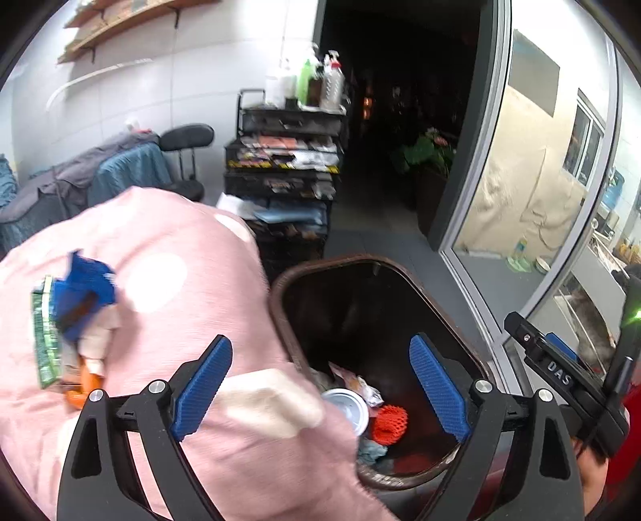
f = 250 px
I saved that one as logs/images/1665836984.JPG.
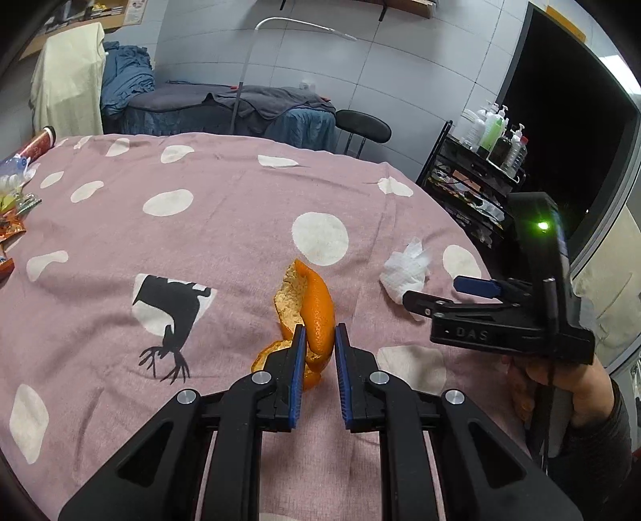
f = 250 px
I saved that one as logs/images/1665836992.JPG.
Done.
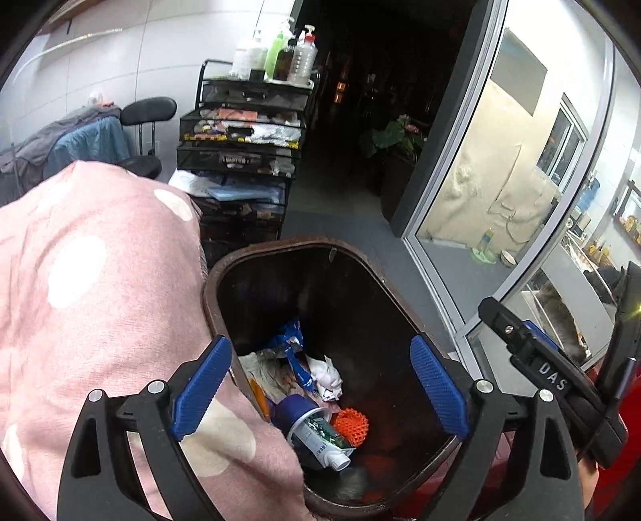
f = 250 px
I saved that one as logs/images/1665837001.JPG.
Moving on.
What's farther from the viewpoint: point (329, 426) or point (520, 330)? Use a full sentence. Of the pair point (329, 426) and point (520, 330), the one farther out is point (329, 426).
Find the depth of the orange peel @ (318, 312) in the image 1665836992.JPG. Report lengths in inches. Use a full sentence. Seen from the camera, the orange peel @ (318, 312) in the image 1665836992.JPG lies at a depth of 5.2 in.
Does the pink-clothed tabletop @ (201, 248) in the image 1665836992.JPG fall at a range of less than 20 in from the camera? yes
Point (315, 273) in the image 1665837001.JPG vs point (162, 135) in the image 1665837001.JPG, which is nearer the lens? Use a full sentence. Of point (315, 273) in the image 1665837001.JPG and point (162, 135) in the image 1665837001.JPG, nearest the camera position is point (315, 273) in the image 1665837001.JPG.
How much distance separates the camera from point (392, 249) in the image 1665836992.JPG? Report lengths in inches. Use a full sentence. The distance from the camera to point (392, 249) in the image 1665836992.JPG is 11.6 in.
